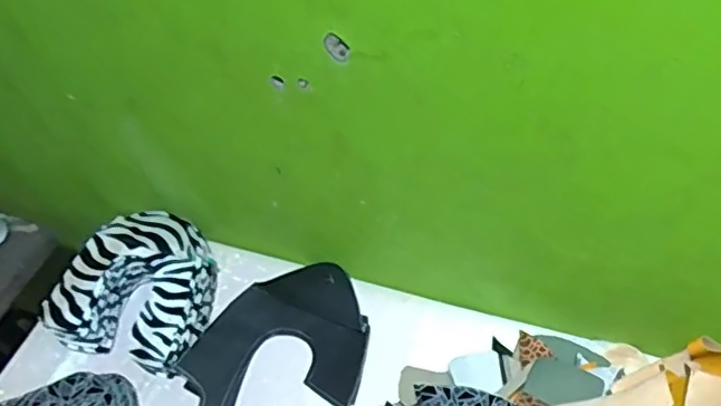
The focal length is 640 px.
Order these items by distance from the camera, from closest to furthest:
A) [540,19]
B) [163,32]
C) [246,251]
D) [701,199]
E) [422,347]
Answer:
[540,19]
[701,199]
[163,32]
[422,347]
[246,251]

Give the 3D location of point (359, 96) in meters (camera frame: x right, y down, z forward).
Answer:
(0.001, -0.084, 0.525)

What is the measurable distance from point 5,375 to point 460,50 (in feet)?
2.01

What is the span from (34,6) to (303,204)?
34.9cm

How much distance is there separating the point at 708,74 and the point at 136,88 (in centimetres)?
50.5

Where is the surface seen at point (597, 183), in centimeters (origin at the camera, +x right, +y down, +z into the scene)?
(18.9, -1.6, 49.6)

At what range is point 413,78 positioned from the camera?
48.4 cm

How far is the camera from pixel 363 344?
69.8 cm

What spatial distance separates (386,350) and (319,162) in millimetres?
222

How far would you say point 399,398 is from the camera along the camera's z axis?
653mm

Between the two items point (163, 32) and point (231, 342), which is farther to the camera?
point (231, 342)

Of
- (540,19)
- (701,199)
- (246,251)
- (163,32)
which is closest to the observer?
(540,19)

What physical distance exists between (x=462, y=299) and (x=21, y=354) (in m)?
0.49

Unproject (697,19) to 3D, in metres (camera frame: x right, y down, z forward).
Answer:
(0.197, -0.107, 0.367)

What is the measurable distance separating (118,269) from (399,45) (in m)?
0.45

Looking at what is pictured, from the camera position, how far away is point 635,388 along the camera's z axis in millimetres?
551

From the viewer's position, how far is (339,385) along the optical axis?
2.215ft

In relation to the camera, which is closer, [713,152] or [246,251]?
[713,152]

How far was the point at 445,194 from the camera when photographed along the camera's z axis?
56.7cm

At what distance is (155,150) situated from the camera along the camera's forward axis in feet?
2.29

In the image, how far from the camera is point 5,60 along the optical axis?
809 millimetres

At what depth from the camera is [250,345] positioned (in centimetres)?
71.6

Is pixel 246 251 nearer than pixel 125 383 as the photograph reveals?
No
